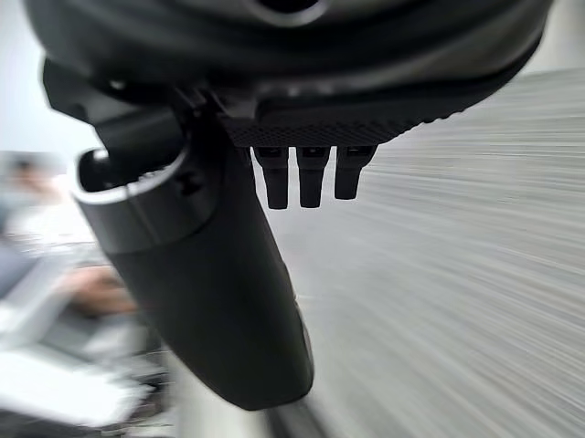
- Compare the surface at <261, 380> with the surface at <111, 144>: which one is closer to the camera?
- The surface at <111, 144>
- Find the distance between the surface at <274, 139> and the camera. No need to be exact.
- 76 millimetres
- Camera-to-surface at <285, 23> range? No need to be exact.
- 42 millimetres
- Camera-to-surface at <242, 163> range? No need to be exact.
- 65 millimetres
- I'd like the distance from the camera to the surface at <216, 112>. No need to be exact.
- 58 millimetres
- Let me know the depth of the surface at <223, 222>. No need to be exact.
- 58 millimetres
- what's the real distance the surface at <285, 23> to the surface at <261, 380>
No need to be exact.
- 91 millimetres
